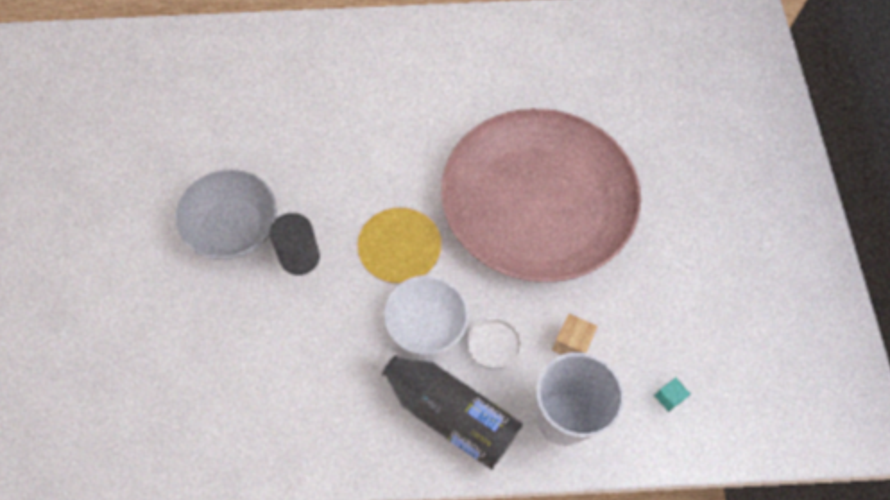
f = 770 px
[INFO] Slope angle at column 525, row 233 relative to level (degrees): 0
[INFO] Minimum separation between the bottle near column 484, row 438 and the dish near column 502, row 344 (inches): 1.5
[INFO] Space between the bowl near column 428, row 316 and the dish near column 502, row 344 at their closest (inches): 0.4
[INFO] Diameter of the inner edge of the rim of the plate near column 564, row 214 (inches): 9.3
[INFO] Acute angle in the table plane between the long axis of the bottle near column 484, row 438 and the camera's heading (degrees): 58
